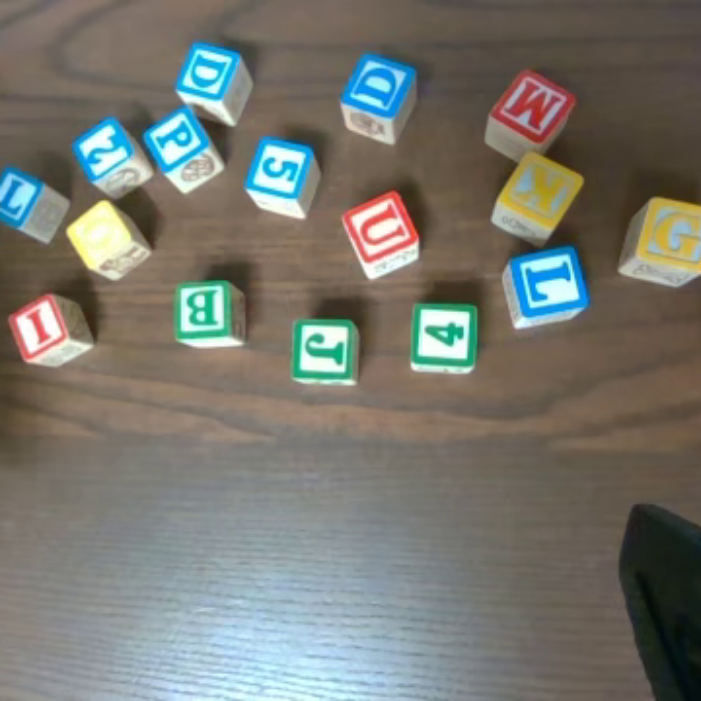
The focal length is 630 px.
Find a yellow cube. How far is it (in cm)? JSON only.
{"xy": [544, 185], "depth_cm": 30.0}
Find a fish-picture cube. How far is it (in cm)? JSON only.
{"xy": [378, 96], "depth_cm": 32.3}
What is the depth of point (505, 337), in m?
0.32
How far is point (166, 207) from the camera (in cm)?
37.6
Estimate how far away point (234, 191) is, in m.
0.37
